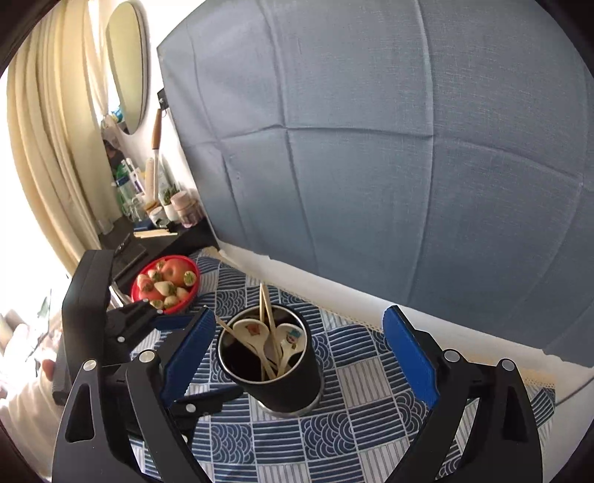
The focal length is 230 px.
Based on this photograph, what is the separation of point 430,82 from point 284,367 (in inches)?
14.67

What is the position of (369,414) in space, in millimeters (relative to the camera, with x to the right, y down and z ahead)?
(108, 250, 260)

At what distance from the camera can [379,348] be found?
34.2 centimetres

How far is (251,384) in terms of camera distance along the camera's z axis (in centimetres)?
18.7

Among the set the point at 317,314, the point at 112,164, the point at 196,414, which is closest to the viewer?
the point at 196,414

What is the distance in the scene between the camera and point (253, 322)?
0.835ft

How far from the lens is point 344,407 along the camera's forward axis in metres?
0.278

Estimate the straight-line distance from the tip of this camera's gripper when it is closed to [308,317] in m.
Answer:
0.312

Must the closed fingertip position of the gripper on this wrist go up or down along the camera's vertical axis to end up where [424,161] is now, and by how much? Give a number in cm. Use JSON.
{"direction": "up", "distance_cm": 13.6}

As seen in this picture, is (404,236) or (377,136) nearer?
(377,136)

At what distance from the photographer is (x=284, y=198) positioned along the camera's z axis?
0.406 m

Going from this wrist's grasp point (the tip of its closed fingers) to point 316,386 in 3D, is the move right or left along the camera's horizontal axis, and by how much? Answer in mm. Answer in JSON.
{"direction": "right", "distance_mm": 27}

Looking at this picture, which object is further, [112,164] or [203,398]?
[112,164]

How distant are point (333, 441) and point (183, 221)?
0.671m

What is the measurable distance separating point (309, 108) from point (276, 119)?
0.203ft

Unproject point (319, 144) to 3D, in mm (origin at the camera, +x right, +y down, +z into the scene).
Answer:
(32, -143, 296)

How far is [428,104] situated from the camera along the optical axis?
18.1 cm

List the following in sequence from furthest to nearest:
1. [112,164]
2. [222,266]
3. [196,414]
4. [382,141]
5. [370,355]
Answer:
[112,164]
[222,266]
[370,355]
[382,141]
[196,414]

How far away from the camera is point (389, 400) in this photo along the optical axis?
0.270 m

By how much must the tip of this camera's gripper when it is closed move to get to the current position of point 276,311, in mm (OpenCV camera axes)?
(-25, 40, 133)

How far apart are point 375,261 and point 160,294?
0.435 metres

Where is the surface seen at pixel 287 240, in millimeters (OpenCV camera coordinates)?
(-19, -14, 481)

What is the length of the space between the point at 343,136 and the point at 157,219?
0.686 meters

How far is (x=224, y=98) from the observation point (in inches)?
13.29

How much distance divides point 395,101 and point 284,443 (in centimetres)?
47.3

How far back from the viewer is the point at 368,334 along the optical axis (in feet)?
1.209

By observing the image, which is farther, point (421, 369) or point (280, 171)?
point (280, 171)
